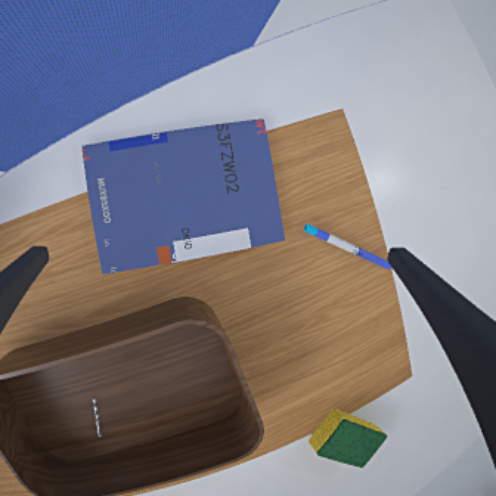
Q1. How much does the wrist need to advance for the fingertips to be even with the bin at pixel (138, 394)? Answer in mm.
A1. 144 mm.

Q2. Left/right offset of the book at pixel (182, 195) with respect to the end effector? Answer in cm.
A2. Left: 3.6 cm.

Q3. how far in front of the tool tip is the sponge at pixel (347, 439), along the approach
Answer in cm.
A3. 11.9 cm.

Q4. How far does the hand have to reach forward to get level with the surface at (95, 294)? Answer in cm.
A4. 18.6 cm.

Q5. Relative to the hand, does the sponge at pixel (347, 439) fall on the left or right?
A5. Right.

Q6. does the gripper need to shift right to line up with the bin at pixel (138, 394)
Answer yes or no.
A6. No.

